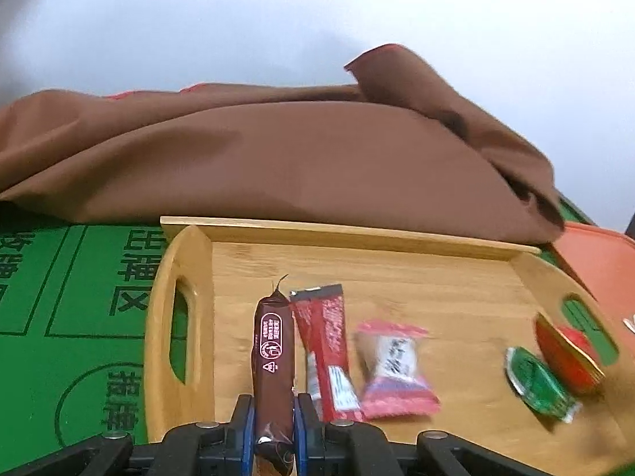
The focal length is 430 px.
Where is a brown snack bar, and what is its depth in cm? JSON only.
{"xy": [274, 334], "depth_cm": 16.1}
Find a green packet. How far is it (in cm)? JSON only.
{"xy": [530, 375], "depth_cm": 24.9}
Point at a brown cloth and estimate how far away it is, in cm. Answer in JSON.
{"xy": [392, 150], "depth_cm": 44.3}
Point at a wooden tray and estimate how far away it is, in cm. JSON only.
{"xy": [475, 293], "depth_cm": 34.2}
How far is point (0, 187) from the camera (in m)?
0.29
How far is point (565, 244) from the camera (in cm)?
46.8
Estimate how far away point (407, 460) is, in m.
0.09
